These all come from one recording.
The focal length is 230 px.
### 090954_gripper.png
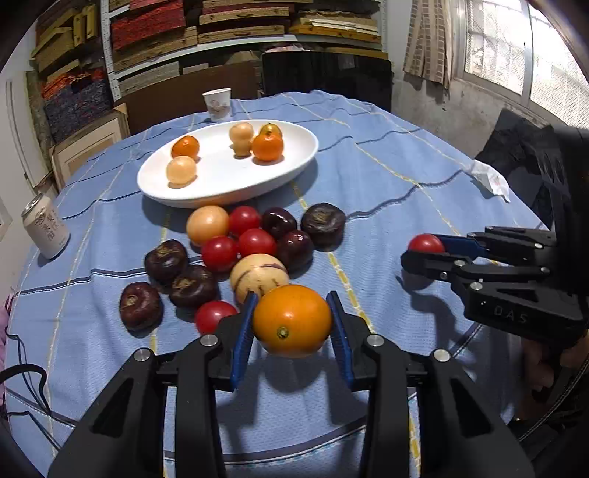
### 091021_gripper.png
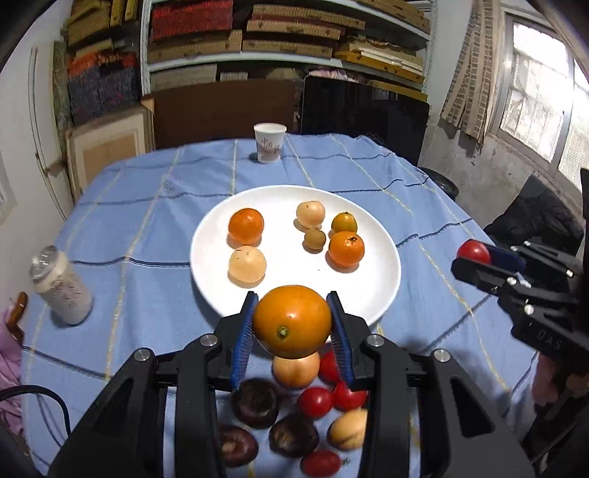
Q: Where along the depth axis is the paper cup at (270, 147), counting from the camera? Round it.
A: It's about 47 cm away.
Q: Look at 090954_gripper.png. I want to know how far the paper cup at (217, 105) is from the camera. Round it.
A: 47 cm or so.
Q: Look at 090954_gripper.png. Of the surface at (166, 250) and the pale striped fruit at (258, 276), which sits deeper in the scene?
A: The farther one is the surface at (166, 250).
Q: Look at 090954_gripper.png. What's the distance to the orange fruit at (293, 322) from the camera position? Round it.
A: It's about 9 cm away.
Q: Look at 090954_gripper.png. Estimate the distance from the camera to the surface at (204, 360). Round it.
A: The surface at (204, 360) sits about 6 cm away.
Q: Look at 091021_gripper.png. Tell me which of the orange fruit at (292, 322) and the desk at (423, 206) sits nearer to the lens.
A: It's the orange fruit.
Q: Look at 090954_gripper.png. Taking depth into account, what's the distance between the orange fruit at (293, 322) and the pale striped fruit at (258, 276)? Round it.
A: I get 6 cm.
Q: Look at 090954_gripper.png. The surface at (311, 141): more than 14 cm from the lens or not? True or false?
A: true
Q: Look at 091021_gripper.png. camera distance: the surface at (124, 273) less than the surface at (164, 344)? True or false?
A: false
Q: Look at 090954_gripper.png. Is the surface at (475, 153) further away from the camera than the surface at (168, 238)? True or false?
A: true
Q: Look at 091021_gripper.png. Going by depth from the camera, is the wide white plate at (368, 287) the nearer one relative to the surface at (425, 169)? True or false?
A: true
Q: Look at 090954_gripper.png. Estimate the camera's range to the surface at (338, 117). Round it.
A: I'd say 44 cm.
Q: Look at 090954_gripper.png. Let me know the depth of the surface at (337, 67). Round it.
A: It's 113 cm away.
